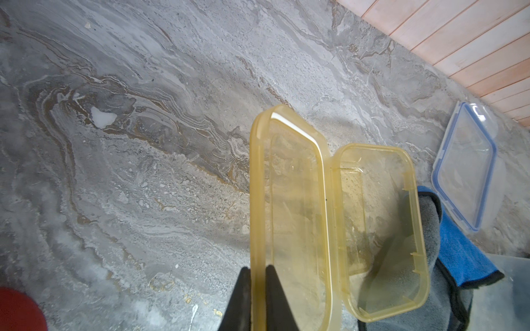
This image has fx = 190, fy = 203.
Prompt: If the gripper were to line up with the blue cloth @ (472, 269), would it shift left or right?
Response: right

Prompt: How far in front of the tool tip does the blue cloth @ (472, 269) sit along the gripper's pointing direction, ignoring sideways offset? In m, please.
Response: About 0.125 meters, forward only.

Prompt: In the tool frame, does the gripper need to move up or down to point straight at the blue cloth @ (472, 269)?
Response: You'd move down.

